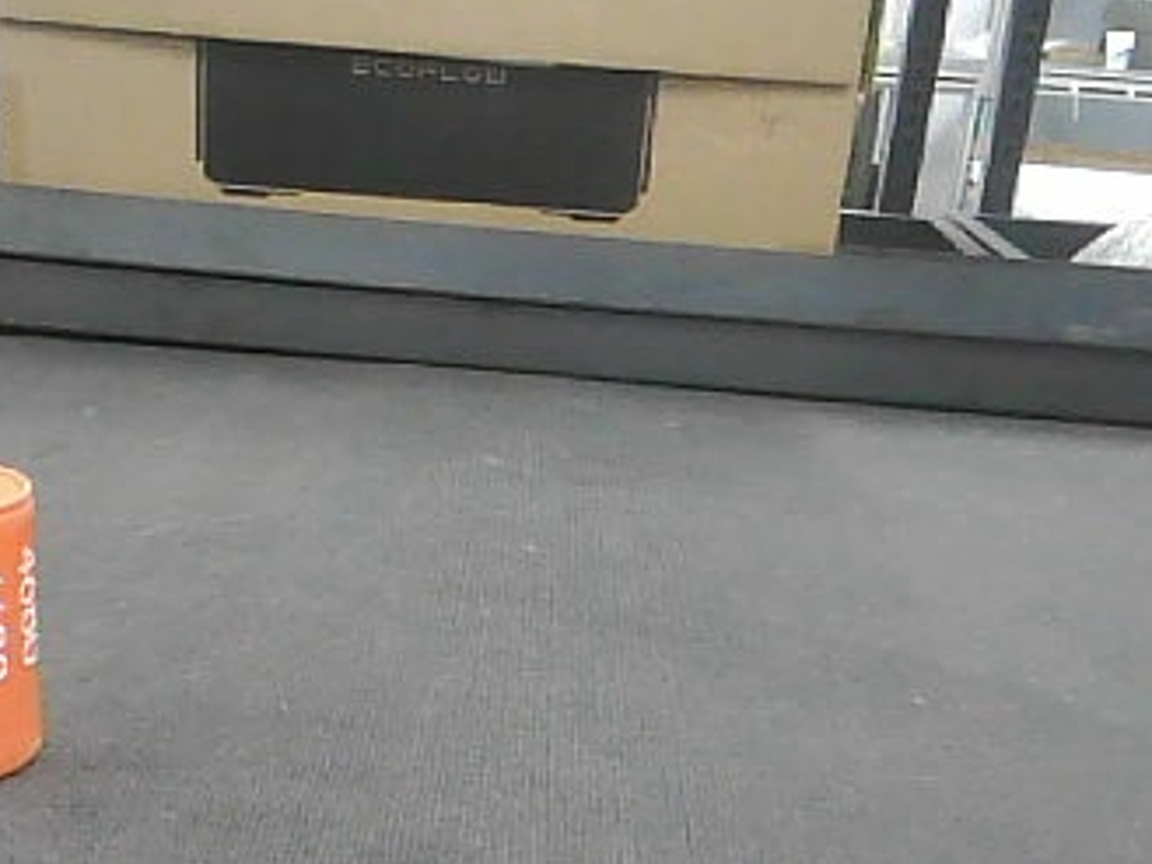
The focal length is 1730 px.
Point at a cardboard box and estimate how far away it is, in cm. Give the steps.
Location: (709, 159)
Endpoints: (412, 217), (425, 57)
Size in the image = √((425 − 412)² + (217 − 57)²) = 161 px
Real size ≈ 8.2 cm
Distance from the camera = focal length × real size ÷ size in the image = 1730 × 8.2 ÷ 161 = 88.1 cm
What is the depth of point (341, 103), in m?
0.91
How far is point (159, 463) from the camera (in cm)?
75.4
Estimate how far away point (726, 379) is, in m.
0.93
